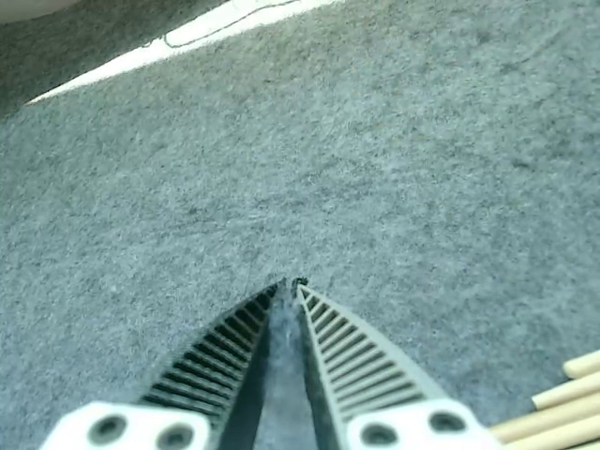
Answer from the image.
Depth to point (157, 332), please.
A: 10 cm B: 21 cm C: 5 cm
B
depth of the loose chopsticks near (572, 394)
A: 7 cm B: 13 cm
B
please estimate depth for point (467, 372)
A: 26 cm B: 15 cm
B
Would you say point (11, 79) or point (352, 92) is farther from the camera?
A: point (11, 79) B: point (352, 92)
A
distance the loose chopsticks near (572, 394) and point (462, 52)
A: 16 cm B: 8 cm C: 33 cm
A
